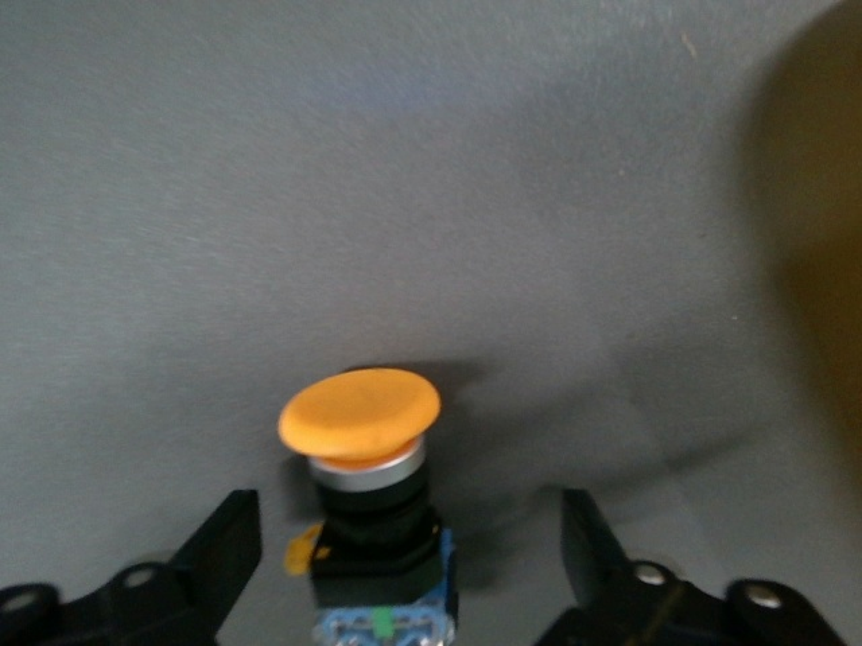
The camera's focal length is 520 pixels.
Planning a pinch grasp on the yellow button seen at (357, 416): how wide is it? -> Approximately 38 millimeters.
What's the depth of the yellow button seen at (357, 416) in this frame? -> Approximately 121 millimeters.
